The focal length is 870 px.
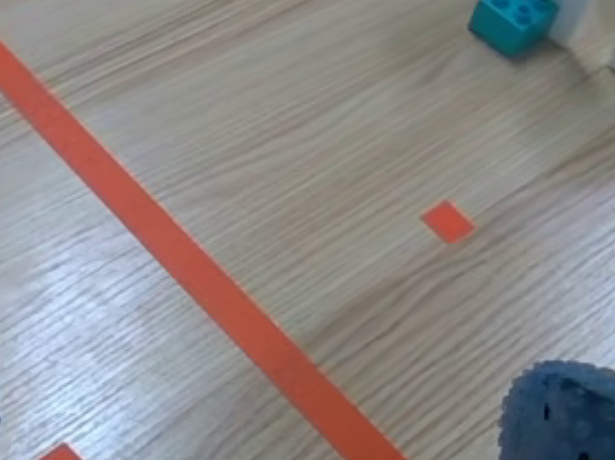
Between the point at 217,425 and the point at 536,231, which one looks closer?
the point at 217,425

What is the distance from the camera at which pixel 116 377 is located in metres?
0.34

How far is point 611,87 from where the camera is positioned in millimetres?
503

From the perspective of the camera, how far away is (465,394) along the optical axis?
1.185 feet

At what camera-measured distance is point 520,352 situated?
381 mm

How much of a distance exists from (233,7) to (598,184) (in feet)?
0.69

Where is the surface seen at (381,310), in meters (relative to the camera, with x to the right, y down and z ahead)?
(0.031, 0.035, 0.381)

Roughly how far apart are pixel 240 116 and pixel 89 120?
7.4cm

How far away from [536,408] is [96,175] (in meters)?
0.31

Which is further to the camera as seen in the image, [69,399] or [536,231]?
[536,231]

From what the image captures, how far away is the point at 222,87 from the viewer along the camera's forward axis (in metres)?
0.45

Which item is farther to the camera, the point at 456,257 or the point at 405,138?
the point at 405,138

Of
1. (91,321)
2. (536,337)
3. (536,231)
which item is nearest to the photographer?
(91,321)

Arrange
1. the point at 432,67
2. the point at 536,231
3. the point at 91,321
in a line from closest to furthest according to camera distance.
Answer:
1. the point at 91,321
2. the point at 536,231
3. the point at 432,67

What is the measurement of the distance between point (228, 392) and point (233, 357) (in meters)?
0.02

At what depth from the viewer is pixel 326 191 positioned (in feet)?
1.38

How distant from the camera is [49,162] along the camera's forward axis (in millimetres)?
399

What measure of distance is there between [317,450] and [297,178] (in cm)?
14.0

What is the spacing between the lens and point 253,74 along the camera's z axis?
461mm

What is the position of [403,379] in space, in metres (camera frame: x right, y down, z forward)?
(0.039, 0.061, 0.360)

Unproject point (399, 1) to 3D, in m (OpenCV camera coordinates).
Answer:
(0.048, -0.125, 0.518)

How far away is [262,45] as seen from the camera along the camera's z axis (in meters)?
0.48

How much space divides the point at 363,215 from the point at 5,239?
0.533ft
